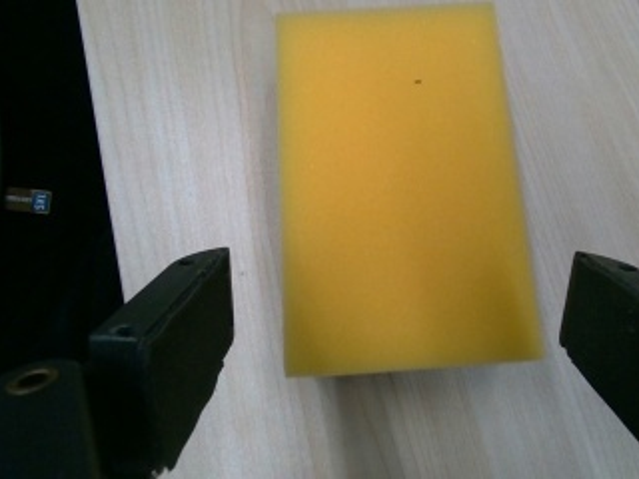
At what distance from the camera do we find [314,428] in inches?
5.76

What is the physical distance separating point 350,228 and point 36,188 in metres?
0.236

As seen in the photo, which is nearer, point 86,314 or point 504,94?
point 504,94

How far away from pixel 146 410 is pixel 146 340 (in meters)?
0.011

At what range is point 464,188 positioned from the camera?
0.122 metres

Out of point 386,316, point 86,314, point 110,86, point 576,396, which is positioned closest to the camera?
point 386,316

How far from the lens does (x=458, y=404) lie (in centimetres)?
14.3

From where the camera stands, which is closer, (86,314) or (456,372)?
(456,372)

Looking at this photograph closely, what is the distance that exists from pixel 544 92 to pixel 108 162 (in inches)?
6.63

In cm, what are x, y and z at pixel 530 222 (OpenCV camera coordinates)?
(7.7, -0.6, 15.2)

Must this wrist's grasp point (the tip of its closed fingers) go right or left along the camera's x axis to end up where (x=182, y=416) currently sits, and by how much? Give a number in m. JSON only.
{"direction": "left", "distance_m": 0.041}

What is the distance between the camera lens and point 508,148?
0.123 meters

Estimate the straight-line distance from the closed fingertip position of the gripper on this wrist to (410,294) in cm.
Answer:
1.3

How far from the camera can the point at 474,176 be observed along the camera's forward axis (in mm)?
122

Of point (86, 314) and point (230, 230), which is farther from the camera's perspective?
point (86, 314)

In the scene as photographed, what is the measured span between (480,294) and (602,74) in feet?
0.370

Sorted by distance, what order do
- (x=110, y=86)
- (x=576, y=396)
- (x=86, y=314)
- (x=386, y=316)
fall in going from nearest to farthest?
(x=386, y=316) → (x=576, y=396) → (x=110, y=86) → (x=86, y=314)

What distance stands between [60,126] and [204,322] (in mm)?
259

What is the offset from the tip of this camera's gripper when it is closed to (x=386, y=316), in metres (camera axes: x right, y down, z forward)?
(0.000, 0.015, 0.006)

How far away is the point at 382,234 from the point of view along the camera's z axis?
121 mm

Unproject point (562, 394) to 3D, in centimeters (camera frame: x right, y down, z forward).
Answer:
(8.2, 5.3, 14.1)

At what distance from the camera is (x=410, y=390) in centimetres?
14.6

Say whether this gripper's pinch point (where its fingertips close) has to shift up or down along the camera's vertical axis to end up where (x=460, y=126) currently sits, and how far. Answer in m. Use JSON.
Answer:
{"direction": "up", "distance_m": 0.040}

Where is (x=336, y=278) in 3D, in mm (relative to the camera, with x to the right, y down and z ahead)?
(5, 11, 121)

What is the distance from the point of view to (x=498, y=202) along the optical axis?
120 mm

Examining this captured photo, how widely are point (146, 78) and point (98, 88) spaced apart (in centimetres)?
1.9

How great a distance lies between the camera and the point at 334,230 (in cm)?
12.3
